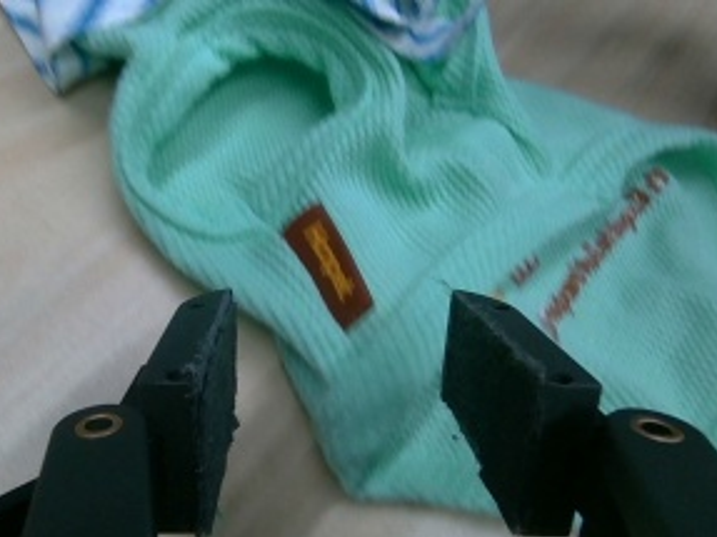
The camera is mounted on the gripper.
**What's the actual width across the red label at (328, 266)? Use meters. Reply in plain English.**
The red label at (328, 266) has a width of 0.011 m.

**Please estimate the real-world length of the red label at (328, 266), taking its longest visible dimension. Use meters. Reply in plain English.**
The object referred to as the red label at (328, 266) is roughly 0.030 m long.

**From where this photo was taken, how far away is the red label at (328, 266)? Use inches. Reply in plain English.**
Measured from the camera, the red label at (328, 266) is 5.3 in away.

